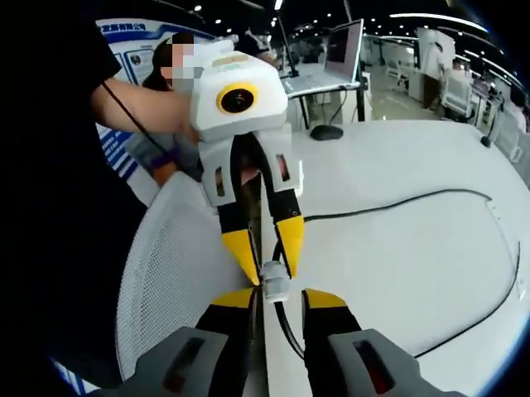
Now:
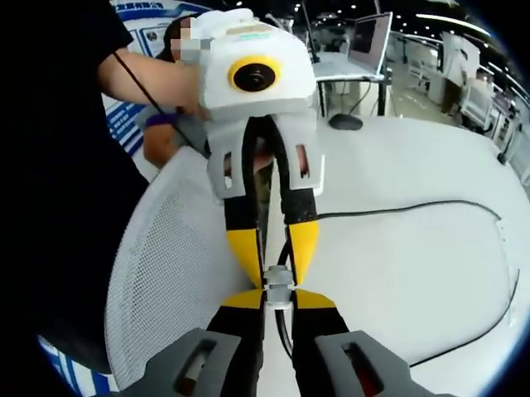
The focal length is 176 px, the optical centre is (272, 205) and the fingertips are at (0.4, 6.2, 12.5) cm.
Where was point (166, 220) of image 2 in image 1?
[167, 239]
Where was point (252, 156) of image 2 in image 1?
[239, 170]
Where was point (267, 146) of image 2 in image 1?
[251, 161]
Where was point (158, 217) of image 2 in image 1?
[159, 237]
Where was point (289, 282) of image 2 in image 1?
[283, 275]
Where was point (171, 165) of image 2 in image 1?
[167, 188]
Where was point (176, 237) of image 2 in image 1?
[177, 254]
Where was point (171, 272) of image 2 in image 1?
[177, 285]
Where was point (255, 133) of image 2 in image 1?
[240, 149]
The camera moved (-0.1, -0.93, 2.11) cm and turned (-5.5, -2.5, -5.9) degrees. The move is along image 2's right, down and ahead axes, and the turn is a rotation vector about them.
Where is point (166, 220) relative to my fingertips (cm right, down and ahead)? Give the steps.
In image 1: (167, 239)
Lens distortion: too large to triangulate
Estimated depth ≈ 22.1 cm
Right of the camera ≈ -15.4 cm
Down from the camera ≈ 2.1 cm
From the fingertips = (right, down, depth) - fingertips = (-15.4, 2.1, 22.1) - (0.4, 6.2, 12.5) = (-15.8, -4.1, 9.6) cm
Would closing now pinch that exact spot? no
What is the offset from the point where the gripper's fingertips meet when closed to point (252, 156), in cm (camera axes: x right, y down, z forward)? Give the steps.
In image 1: (239, 170)
Lens distortion: small
Without the rotation = (239, 170) rotated by (5.5, 2.5, 5.9) degrees = (251, 149)
Shift in y = 149 - 156 = -7 px, too small to triangulate
Estimated depth ≈ 13.2 cm
Right of the camera ≈ -1.6 cm
Down from the camera ≈ -3.8 cm
From the fingertips = (right, down, depth) - fingertips = (-1.6, -3.8, 13.2) - (0.4, 6.2, 12.5) = (-2.0, -10.0, 0.7) cm
Would closing now pinch that exact spot? no
